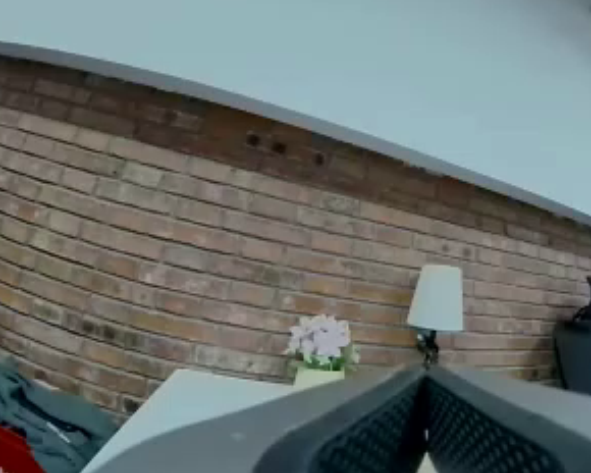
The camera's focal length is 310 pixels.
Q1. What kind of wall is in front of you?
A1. It is a brick wall.

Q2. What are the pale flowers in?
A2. The flowers are in a light-coloured pot.

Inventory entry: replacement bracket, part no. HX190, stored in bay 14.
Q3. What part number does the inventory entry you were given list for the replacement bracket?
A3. The part number listed is HX190.

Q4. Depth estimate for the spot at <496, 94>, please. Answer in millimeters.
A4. The spot at <496, 94> sits about 807 mm away.

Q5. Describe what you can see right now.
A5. I see a brick wall under a pale ceiling, with a small white-shaded lamp, a pot of pale flowers, a white surface, and some dark green and red cloth at the lower left, with part of a gripper at the bottom.

